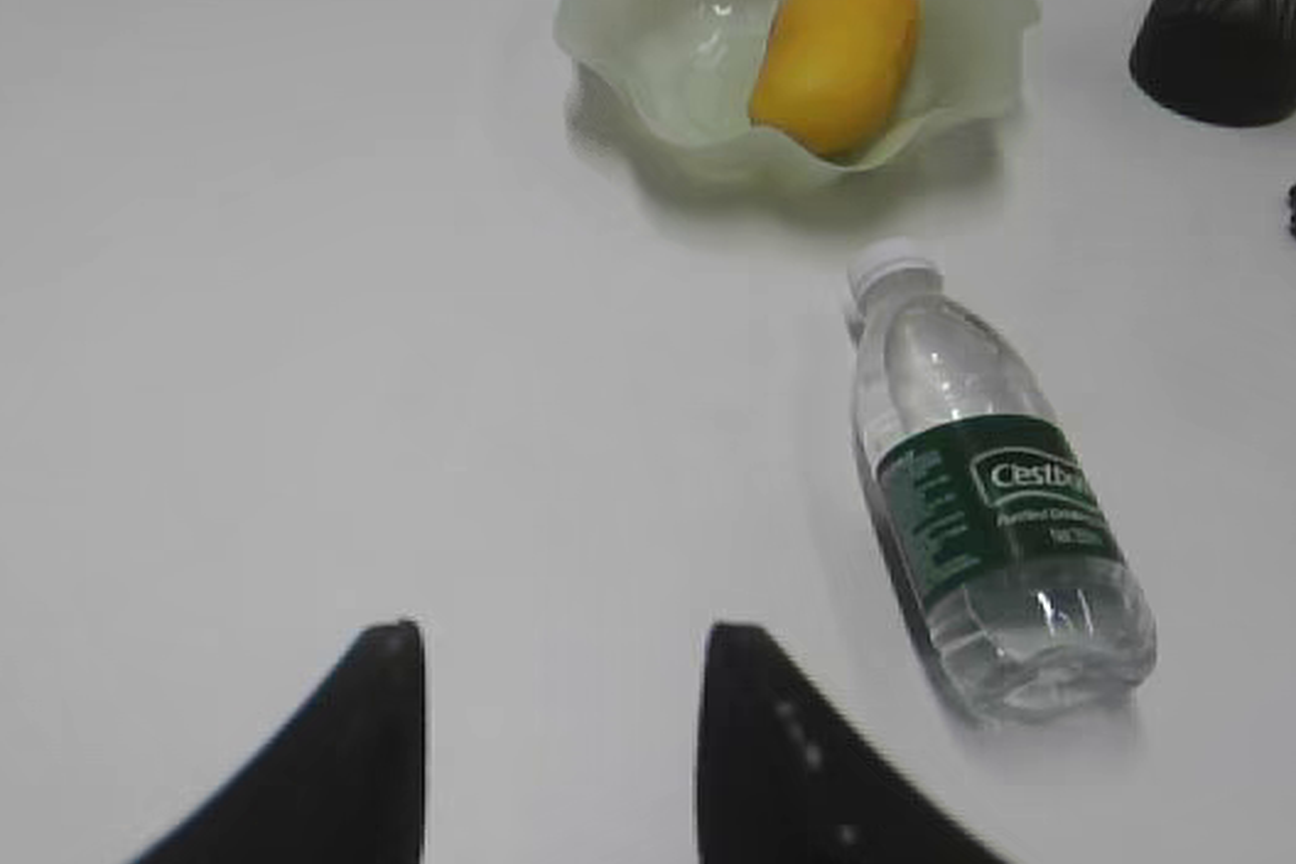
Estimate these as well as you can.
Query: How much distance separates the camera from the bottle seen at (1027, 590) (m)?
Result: 0.339 m
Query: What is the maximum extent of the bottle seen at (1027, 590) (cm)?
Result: 17.2 cm
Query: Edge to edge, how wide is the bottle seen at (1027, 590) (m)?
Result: 0.058 m
